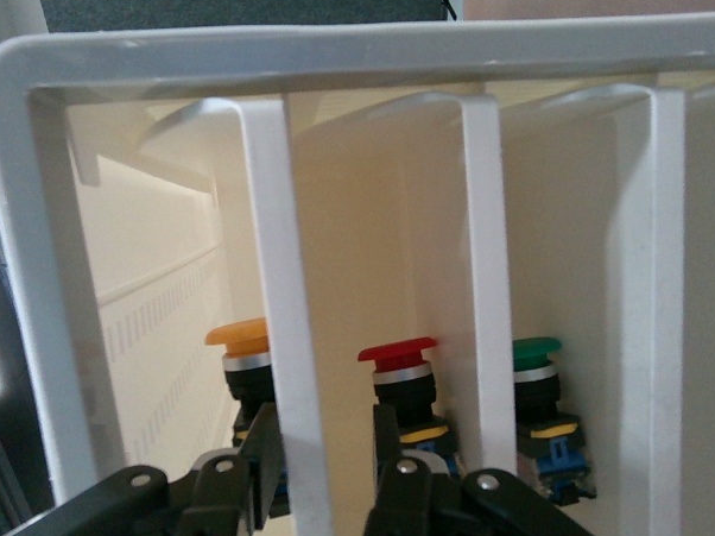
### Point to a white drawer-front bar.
(282, 279)

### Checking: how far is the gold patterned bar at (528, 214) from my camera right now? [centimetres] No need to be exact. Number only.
not in the image

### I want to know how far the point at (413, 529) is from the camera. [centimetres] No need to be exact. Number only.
9

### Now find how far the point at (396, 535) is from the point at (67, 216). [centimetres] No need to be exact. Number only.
12

